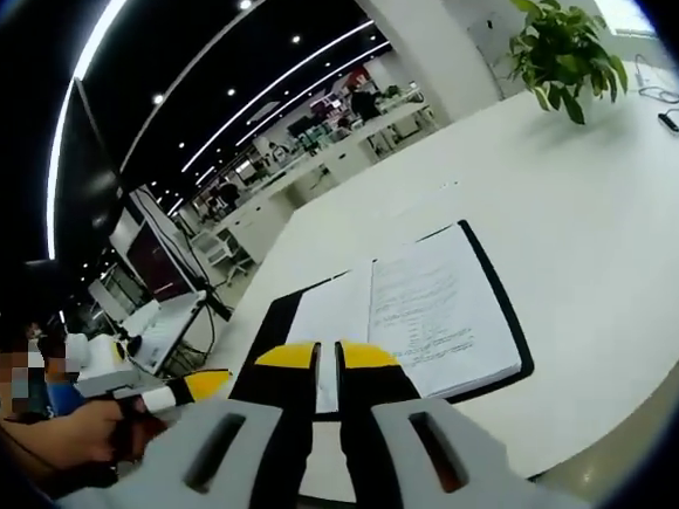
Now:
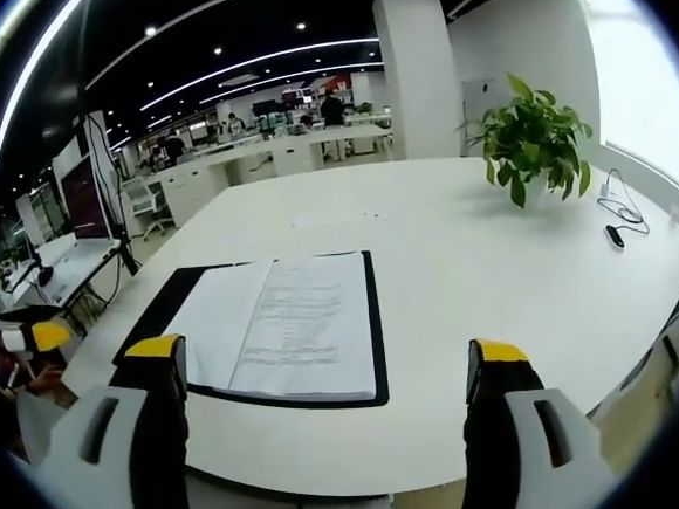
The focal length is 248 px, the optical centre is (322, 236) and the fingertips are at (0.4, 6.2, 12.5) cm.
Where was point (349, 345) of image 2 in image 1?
[480, 322]
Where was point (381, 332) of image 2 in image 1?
[507, 298]
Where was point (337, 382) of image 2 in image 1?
[481, 364]
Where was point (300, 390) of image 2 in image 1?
[443, 386]
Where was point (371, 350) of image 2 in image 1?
[505, 319]
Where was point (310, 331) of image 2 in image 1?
[436, 321]
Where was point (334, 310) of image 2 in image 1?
[452, 291]
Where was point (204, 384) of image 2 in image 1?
[329, 410]
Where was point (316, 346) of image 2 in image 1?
[447, 334]
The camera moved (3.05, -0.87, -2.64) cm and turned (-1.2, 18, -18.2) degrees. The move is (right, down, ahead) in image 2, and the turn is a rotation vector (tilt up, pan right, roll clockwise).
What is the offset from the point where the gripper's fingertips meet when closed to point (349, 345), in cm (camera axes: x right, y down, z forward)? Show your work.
Same point in image 1: (480, 322)
Lens distortion: too large to triangulate
Depth ~ 30.0 cm
Right of the camera ~ 3.5 cm
Down from the camera ~ 14.3 cm
Offset = (right, down, depth) - fingertips = (3.5, 14.3, 30.0) - (0.4, 6.2, 12.5) = (3.1, 8.1, 17.5) cm
Between the fingers? no
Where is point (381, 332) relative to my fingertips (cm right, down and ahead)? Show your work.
Same point in image 1: (507, 298)
Lens distortion: too large to triangulate
Depth ~ 31.9 cm
Right of the camera ~ 8.1 cm
Down from the camera ~ 13.4 cm
Offset = (right, down, depth) - fingertips = (8.1, 13.4, 31.9) - (0.4, 6.2, 12.5) = (7.7, 7.2, 19.4) cm
Between the fingers? no
